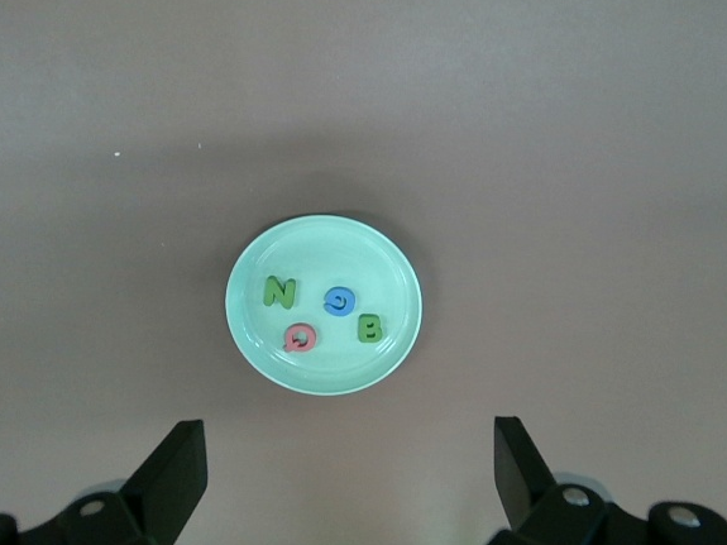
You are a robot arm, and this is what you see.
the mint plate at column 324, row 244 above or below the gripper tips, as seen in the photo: above
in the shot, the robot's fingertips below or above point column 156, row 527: above
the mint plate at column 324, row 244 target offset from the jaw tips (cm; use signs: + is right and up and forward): [-4, 2, 34]
